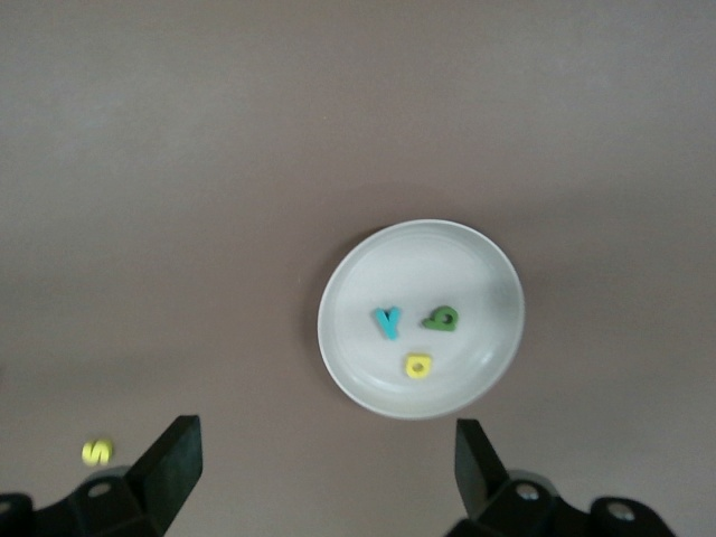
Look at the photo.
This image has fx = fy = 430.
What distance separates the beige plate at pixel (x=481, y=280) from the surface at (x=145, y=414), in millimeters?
357
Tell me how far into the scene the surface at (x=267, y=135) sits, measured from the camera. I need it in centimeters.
37.4
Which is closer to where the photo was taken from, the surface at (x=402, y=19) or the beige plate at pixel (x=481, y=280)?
surface at (x=402, y=19)
